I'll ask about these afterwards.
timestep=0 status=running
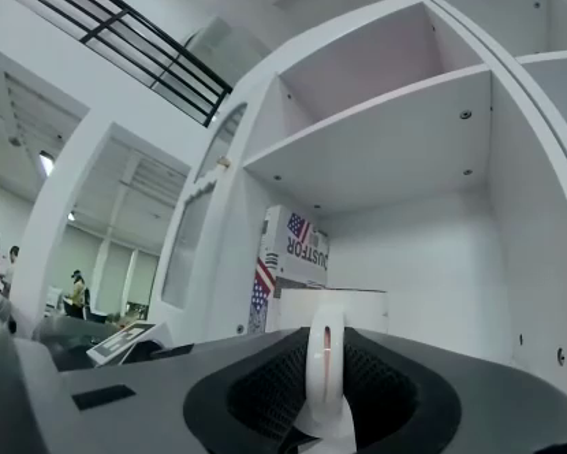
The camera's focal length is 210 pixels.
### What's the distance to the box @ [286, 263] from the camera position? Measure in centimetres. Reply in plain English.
The box @ [286, 263] sits 36.8 cm from the camera.

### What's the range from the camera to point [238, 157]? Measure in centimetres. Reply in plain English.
In camera coordinates, point [238, 157] has a depth of 38.2 cm.

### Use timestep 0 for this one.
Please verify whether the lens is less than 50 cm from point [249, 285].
yes

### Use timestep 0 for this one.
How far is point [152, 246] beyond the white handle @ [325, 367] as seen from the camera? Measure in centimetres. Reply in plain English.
The difference in camera distance, point [152, 246] minus the white handle @ [325, 367], is 572.7 cm.

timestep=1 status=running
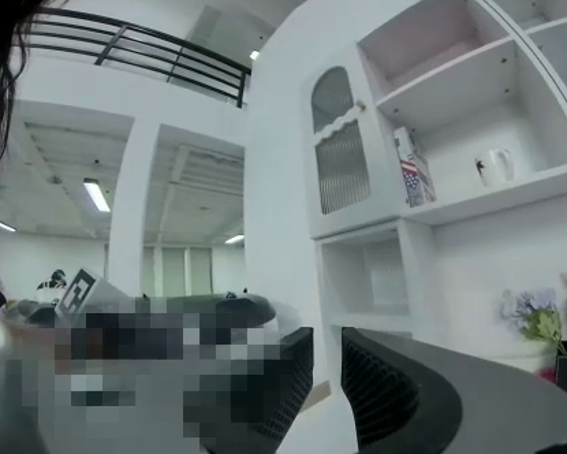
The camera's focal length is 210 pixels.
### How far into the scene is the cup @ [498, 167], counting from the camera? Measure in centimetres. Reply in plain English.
The camera is separated from the cup @ [498, 167] by 27.2 cm.

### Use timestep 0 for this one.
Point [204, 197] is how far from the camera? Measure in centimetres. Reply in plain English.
The estimated depth of point [204, 197] from the camera is 44.9 cm.

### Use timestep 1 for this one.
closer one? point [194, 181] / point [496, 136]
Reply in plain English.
Between point [194, 181] and point [496, 136], the one closer to the camera is point [496, 136].

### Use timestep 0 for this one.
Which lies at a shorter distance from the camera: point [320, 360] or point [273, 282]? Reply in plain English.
When point [320, 360] and point [273, 282] are compared by distance to the camera, the closer is point [320, 360].

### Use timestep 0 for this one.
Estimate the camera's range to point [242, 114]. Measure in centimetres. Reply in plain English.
The camera sees point [242, 114] at a depth of 49.9 cm.

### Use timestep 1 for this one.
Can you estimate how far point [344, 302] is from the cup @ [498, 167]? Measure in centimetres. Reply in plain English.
The vector from the cup @ [498, 167] to point [344, 302] has a length of 57.0 cm.

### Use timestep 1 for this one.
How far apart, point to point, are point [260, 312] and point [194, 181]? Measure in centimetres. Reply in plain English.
Straight-line distance, point [260, 312] to point [194, 181]: 253.5 cm.

